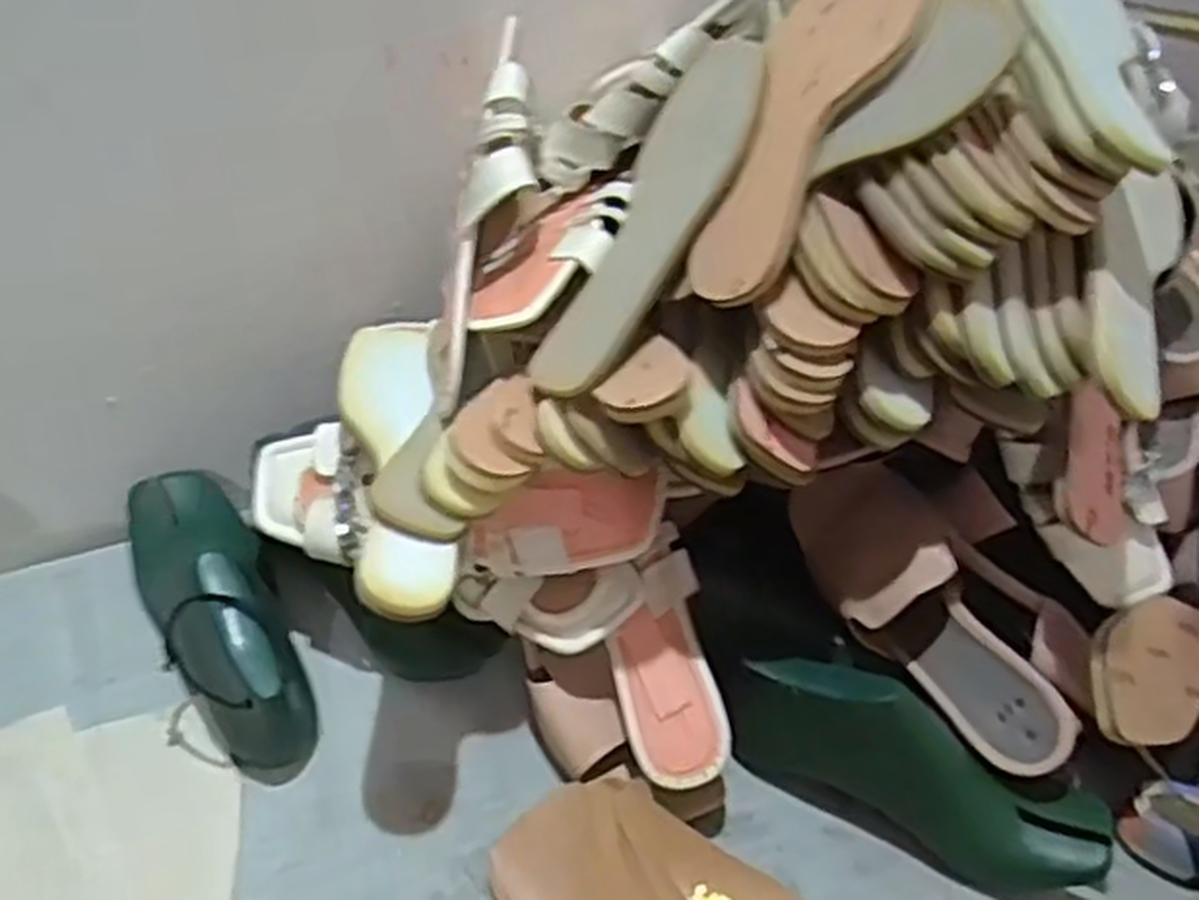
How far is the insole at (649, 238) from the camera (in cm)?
61.0
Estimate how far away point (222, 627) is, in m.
0.675
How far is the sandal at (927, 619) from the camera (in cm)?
69.1
